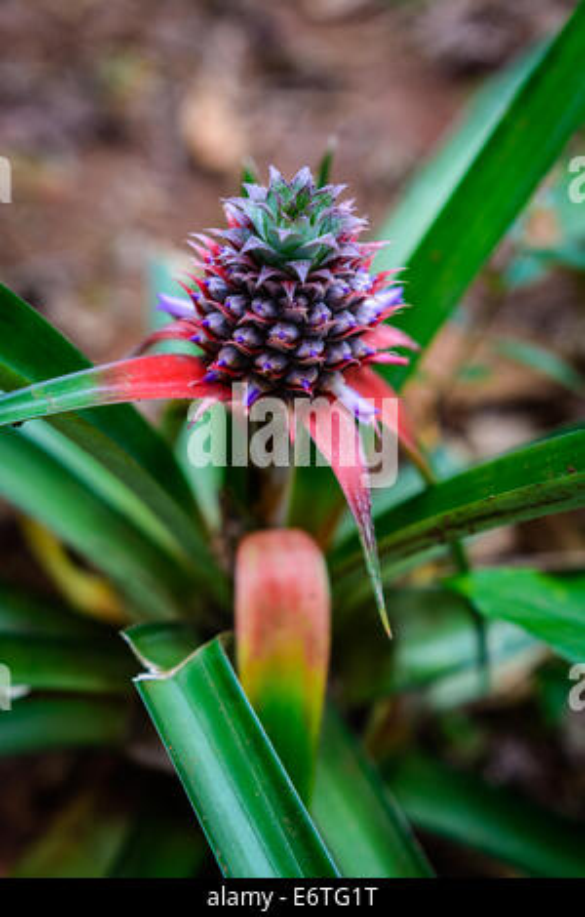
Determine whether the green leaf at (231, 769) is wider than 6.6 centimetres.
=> No
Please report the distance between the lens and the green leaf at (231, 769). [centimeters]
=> 34.1 centimetres
